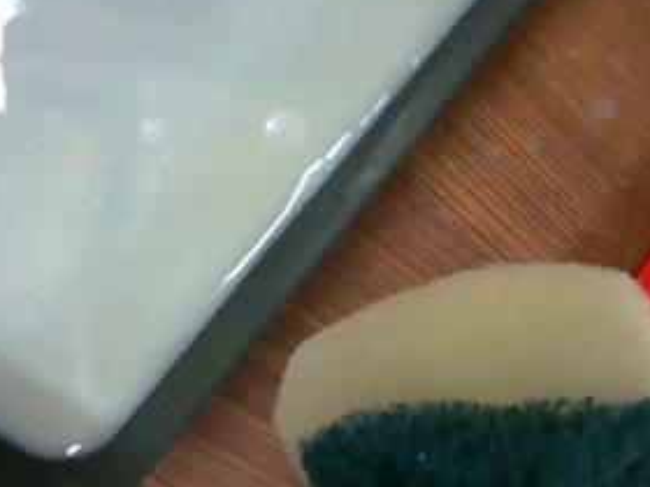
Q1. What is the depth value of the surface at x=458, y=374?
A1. I'd estimate 75 millimeters.

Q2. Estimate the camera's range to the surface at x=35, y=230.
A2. Looks like 225 millimeters.

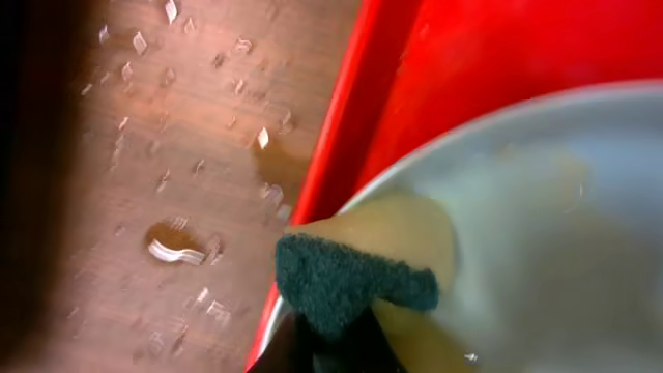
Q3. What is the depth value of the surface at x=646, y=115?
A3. I'd estimate 81 millimeters.

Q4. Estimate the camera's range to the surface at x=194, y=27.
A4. Looks like 107 millimeters.

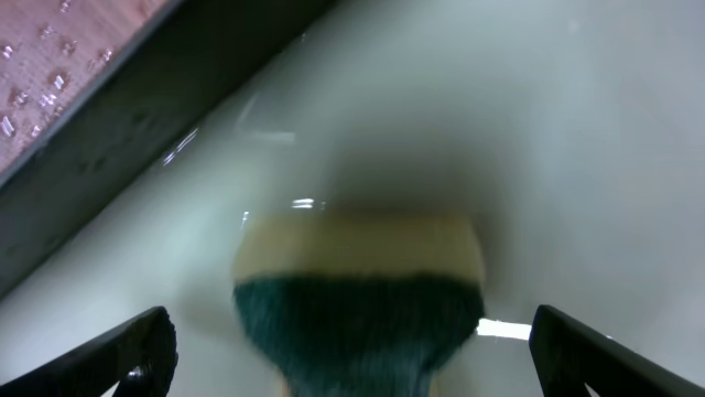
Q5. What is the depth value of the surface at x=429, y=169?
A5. I'd estimate 90 millimeters.

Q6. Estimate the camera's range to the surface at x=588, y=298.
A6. Looks like 105 millimeters.

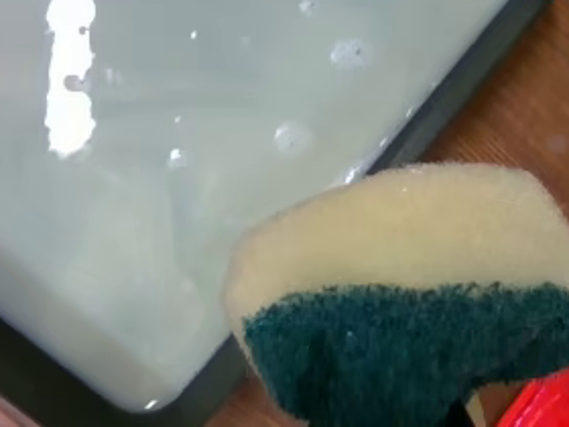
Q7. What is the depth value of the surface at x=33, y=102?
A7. I'd estimate 260 millimeters.

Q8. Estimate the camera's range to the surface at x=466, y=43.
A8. Looks like 277 millimeters.

